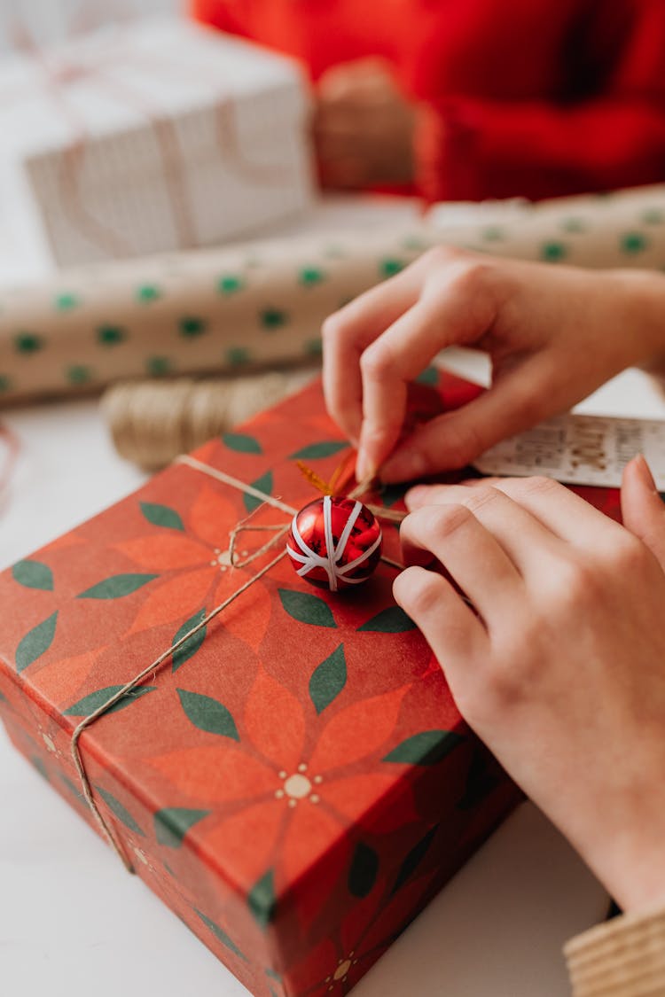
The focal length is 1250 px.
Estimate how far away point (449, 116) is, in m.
0.733
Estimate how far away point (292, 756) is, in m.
0.390
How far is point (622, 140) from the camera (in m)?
0.745
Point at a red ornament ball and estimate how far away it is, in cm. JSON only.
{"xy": [334, 542], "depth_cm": 41.8}
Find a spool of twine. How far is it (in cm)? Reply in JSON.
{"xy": [187, 412], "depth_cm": 57.6}
